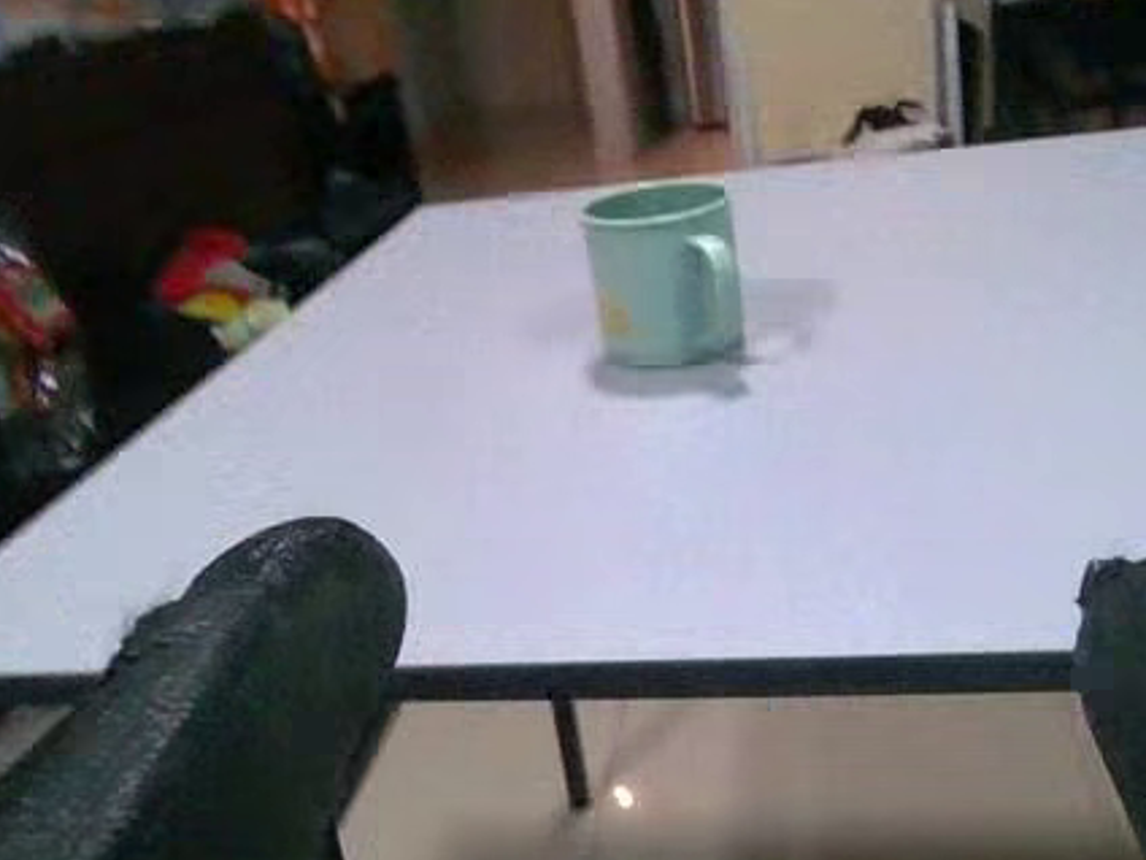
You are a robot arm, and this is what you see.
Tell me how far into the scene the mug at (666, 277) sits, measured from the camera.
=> It's roughly 0.53 metres from the lens.
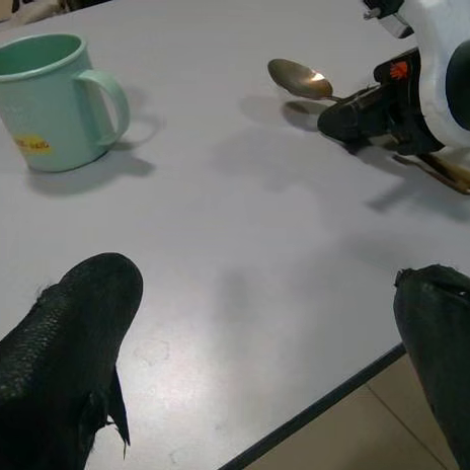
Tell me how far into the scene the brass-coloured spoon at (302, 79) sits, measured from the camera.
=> It's roughly 0.34 metres from the lens.
